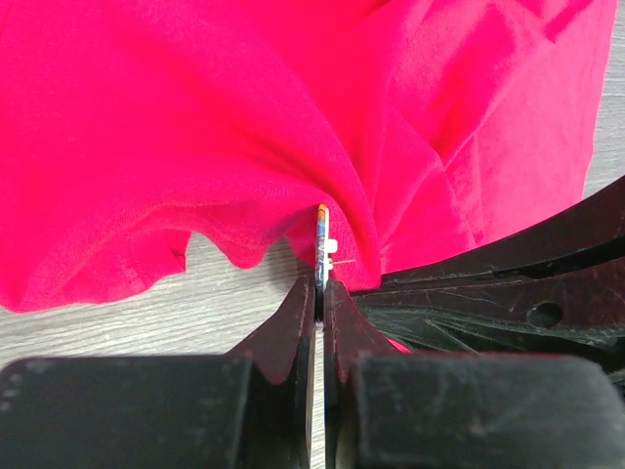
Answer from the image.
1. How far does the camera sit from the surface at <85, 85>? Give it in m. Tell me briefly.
Depth: 0.185 meters.
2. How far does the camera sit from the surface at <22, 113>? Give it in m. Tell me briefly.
Depth: 0.180 meters.
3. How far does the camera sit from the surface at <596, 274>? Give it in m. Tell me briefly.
Depth: 0.113 meters.
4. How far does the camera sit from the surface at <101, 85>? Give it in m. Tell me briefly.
Depth: 0.186 meters.
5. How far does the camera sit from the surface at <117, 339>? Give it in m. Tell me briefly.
Depth: 0.226 meters.
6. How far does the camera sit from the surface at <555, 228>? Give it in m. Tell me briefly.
Depth: 0.131 meters.
